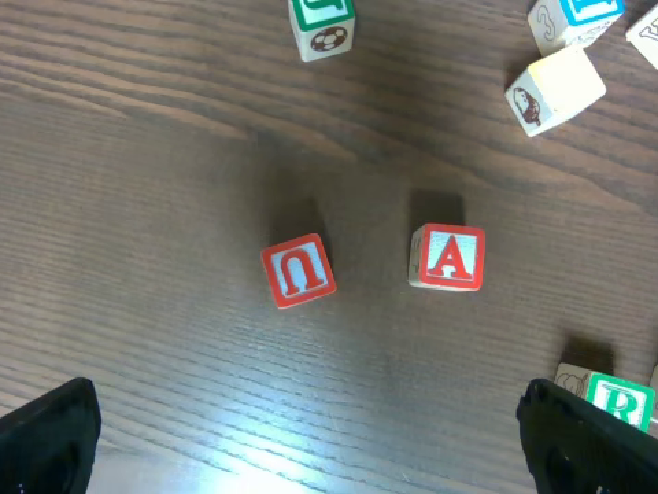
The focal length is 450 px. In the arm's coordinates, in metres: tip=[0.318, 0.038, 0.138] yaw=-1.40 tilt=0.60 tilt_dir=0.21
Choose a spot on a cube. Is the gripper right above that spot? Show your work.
Cube: pixel (558, 87)
Going straight down, the gripper lands at: (308, 349)
Offset right in the picture ≈ 0.124 m
Offset up in the picture ≈ 0.132 m
Picture right, in the arm's axes = (cos(yaw), sin(yaw)) = (cos(-1.40), sin(-1.40)) = (0.170, -0.985)
Picture up, in the arm's axes = (-sin(yaw), cos(yaw)) = (0.985, 0.170)
Move = offset right × picture right + offset up × picture up = 0.124 × (0.170, -0.985) + 0.132 × (0.985, 0.170) = (0.151, -0.100) m
Goal = tip + move = (0.318, 0.038) + (0.151, -0.100) = (0.469, -0.062) m
Length of the move = √(0.151² + (-0.100)²) = 0.181 m
Lined up (within 0.02 m)? 0.181 ≥ 0.02, so no
